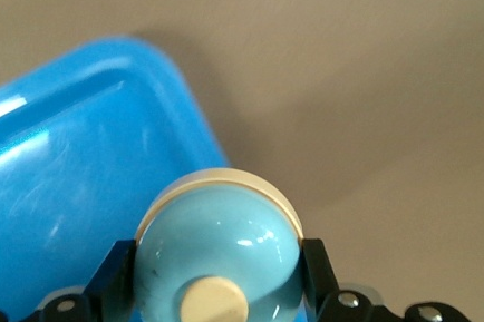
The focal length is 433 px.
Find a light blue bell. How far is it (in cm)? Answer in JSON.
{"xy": [217, 261], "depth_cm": 12.2}
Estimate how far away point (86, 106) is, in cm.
24.1
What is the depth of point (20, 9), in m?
0.238
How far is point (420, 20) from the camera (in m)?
0.251
